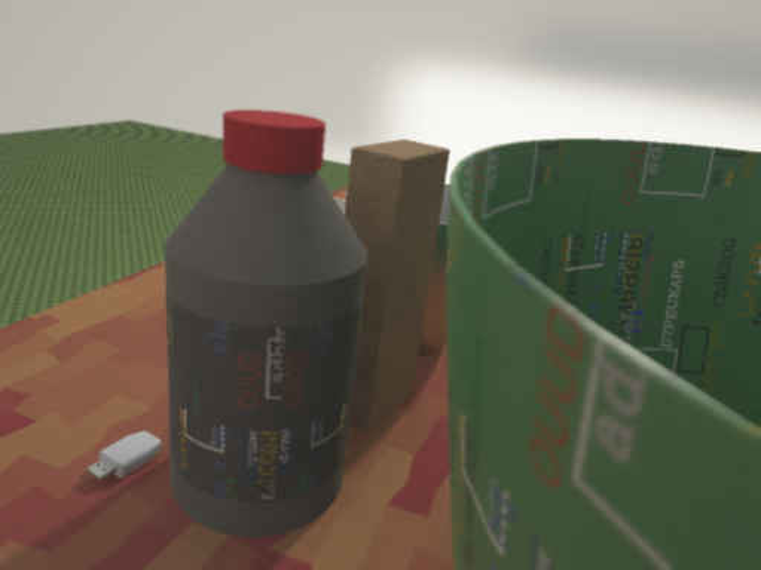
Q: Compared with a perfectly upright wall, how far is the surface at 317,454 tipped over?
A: 0 deg.
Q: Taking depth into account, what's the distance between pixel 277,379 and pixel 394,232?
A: 8cm.
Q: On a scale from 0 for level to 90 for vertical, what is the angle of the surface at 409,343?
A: 90 deg.
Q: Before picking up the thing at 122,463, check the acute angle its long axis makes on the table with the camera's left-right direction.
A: 58 deg.
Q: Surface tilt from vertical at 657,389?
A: 7 deg.
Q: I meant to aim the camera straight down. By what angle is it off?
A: 67 deg.
